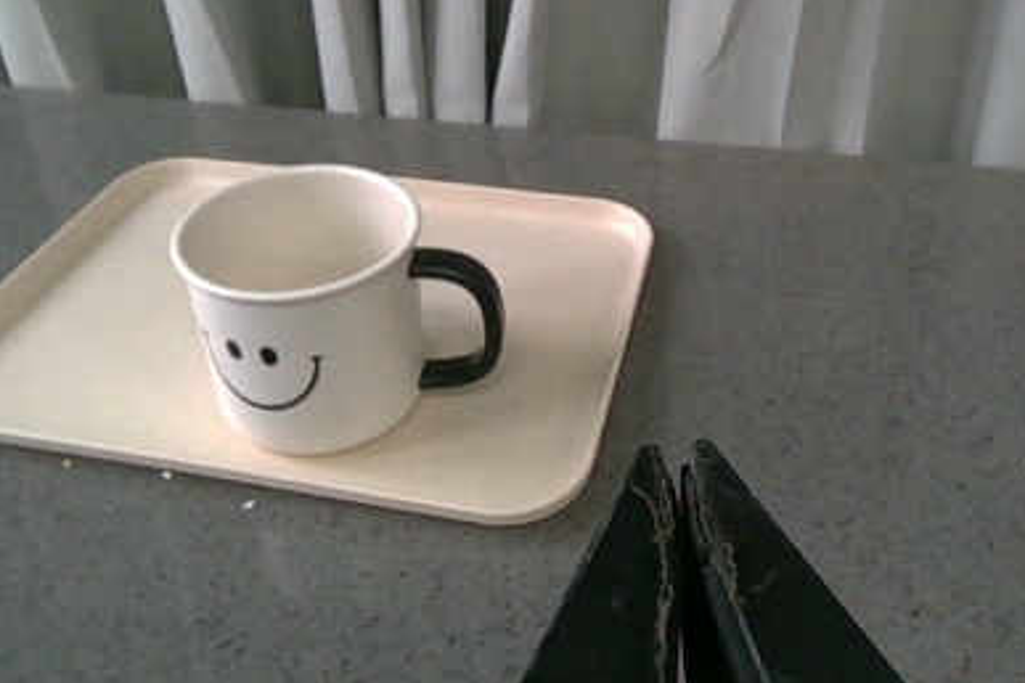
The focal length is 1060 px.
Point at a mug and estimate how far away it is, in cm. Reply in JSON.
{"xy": [300, 263], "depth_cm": 44.1}
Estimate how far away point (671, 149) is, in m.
0.645
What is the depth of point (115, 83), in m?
0.735
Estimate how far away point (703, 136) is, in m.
0.646
